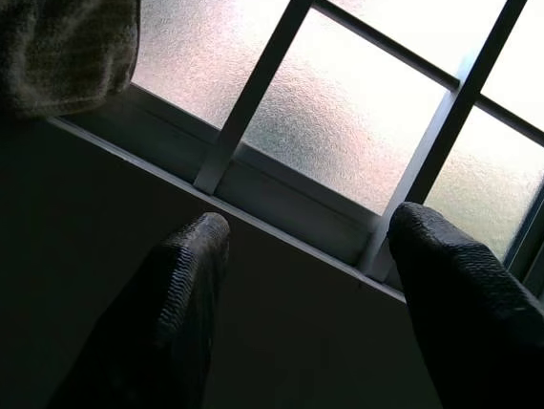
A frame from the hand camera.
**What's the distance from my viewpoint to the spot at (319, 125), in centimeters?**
39.0 centimeters

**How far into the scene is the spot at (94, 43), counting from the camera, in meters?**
0.297 meters

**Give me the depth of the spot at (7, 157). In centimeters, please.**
26.4 centimeters

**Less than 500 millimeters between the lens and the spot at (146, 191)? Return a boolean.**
true

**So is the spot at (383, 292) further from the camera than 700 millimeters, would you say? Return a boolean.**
false

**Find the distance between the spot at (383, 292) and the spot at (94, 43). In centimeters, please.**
29.7 centimeters

